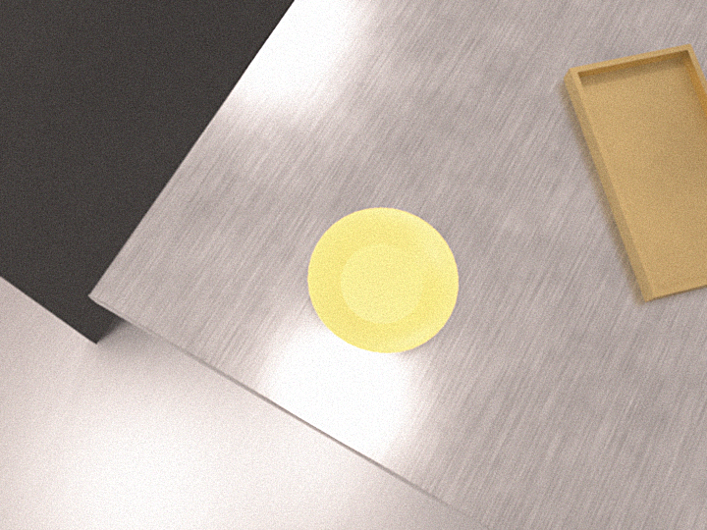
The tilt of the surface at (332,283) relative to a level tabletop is 29°.
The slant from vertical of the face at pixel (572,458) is 90°.
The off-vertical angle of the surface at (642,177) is 90°.
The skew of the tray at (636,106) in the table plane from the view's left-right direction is 76°.
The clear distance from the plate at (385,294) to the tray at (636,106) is 18.3 cm.
